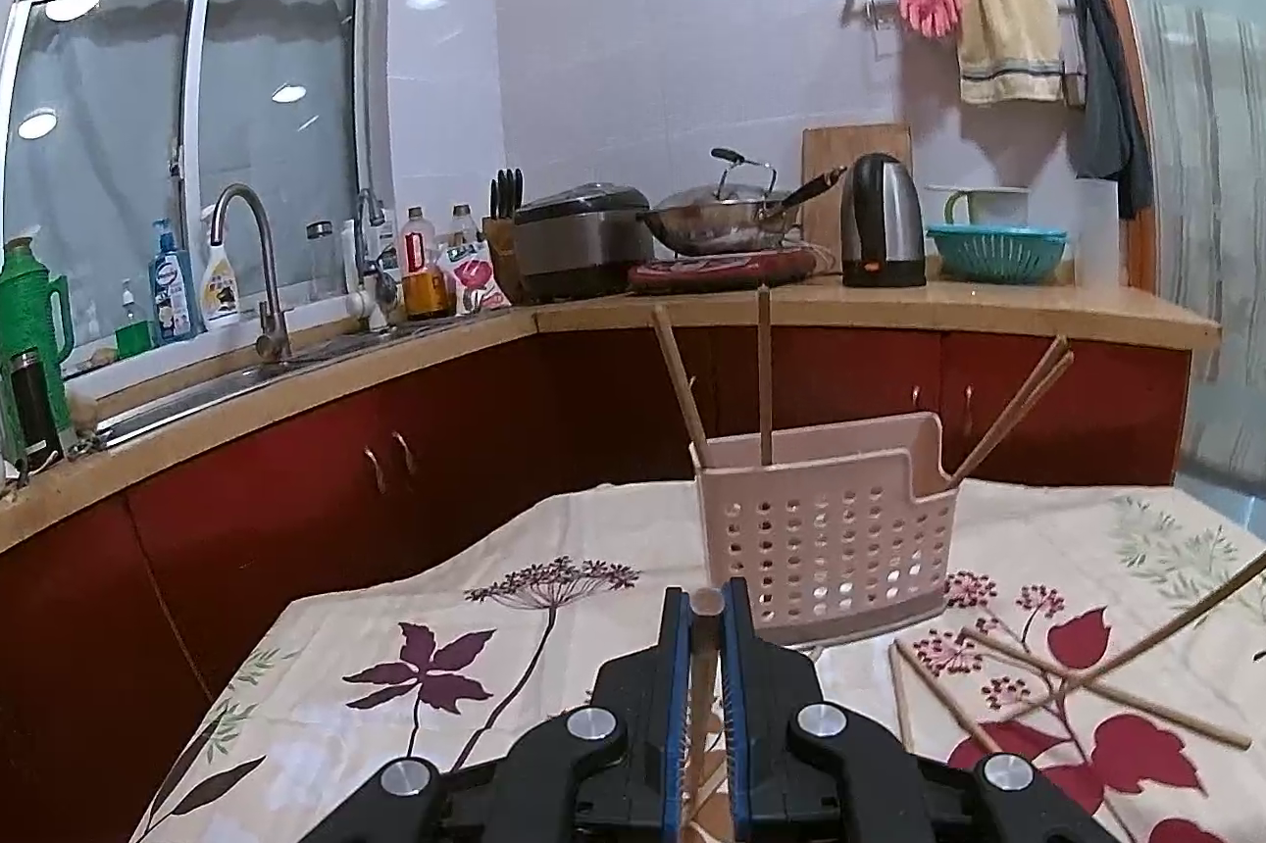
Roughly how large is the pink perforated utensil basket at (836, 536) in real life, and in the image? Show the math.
True span: about 15.8 cm
Edge pixels: (819, 425), (846, 639)
Span in the image = sqrt((846 - 819)^2 + (639 - 425)^2) = 216 px
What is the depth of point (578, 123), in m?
1.501
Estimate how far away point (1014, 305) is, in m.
0.715
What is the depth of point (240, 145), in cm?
103.0
